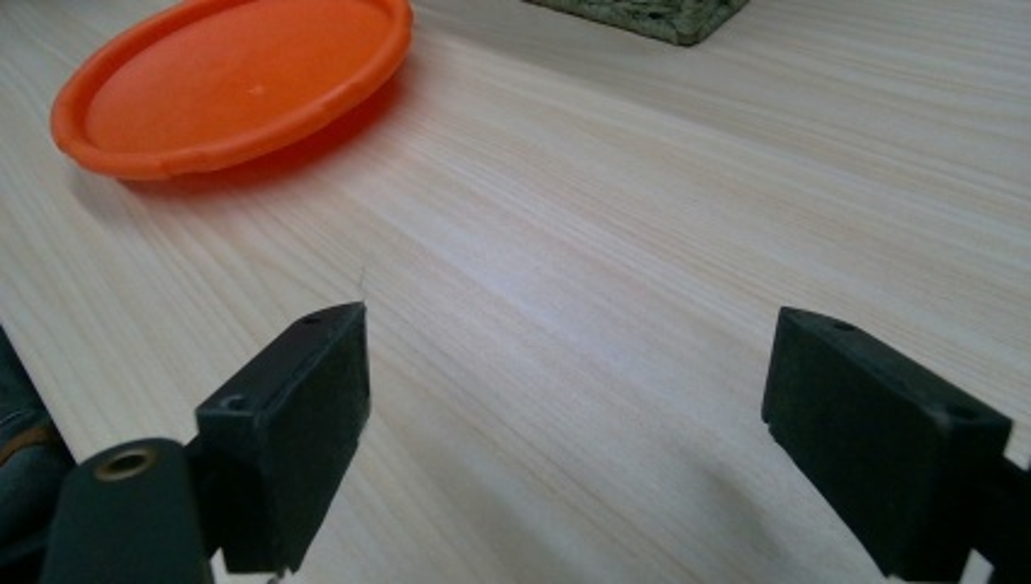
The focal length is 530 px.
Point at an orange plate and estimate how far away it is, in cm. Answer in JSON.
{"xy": [229, 74], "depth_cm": 24.2}
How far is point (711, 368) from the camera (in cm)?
13.3
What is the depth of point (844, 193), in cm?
16.1
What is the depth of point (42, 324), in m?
0.172
